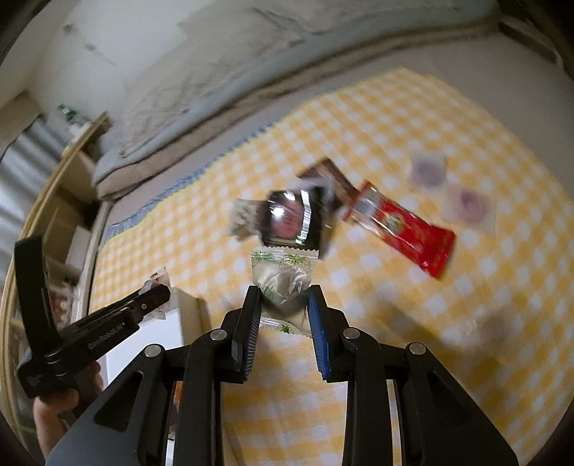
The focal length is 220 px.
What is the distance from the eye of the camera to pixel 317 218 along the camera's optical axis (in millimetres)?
253

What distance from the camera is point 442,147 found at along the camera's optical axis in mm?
238

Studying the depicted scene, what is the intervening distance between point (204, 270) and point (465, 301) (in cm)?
35.5

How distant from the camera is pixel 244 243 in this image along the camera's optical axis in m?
0.32

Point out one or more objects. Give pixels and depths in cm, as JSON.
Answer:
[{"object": "yellow checked cloth", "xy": [448, 315], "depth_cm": 16.1}, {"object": "red packet", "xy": [405, 229], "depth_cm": 19.9}]

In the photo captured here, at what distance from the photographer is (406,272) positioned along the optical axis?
0.20 m

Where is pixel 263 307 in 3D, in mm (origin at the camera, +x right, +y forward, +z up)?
(-10, 121, -41)

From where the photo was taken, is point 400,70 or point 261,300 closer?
point 261,300

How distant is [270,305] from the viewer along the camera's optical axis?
120 millimetres

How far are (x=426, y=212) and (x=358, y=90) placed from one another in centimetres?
29.9

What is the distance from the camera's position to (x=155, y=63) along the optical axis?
58.3 cm

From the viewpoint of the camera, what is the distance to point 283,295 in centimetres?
11.8

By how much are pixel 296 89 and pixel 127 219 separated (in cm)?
61.5

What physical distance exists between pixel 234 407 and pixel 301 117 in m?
0.48

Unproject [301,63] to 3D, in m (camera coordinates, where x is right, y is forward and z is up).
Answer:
(0.053, 0.462, 0.461)

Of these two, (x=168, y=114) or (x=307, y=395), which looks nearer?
(x=307, y=395)

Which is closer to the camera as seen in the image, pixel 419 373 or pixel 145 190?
pixel 419 373

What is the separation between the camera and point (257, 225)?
0.995 feet
